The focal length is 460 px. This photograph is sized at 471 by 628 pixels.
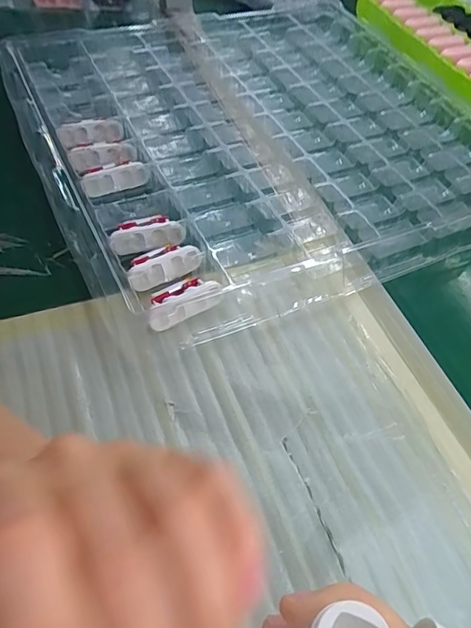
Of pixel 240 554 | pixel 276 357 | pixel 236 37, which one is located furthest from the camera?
pixel 236 37

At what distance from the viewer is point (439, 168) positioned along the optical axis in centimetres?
50.6

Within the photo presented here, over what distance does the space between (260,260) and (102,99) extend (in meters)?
0.285

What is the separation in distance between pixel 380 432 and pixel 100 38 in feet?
1.927

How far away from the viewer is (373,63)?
65.0 centimetres

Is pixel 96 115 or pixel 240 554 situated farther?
pixel 96 115

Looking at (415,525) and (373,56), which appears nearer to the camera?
(415,525)

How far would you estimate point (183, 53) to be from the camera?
65.9 cm

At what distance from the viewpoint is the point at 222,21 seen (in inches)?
27.13

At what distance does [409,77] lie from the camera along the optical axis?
0.585m

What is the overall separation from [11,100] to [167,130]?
7.30 inches

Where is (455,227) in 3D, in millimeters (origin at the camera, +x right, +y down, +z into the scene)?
(212, -81, 434)

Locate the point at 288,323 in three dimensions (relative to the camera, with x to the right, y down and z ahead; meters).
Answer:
(0.044, 0.010, 0.369)

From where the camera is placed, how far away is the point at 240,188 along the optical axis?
46.3cm

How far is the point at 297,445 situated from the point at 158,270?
0.182 m

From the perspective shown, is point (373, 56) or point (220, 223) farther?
point (373, 56)

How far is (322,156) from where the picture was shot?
0.524m

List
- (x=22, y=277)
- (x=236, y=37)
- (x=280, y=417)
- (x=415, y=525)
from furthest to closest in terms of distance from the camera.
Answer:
(x=236, y=37)
(x=22, y=277)
(x=280, y=417)
(x=415, y=525)

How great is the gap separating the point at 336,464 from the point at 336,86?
500 mm

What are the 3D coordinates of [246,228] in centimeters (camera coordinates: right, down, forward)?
(1.2, -7.8, 44.3)

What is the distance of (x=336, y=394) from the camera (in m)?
0.322

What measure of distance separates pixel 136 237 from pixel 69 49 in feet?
1.117

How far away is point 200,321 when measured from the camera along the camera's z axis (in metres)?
0.369
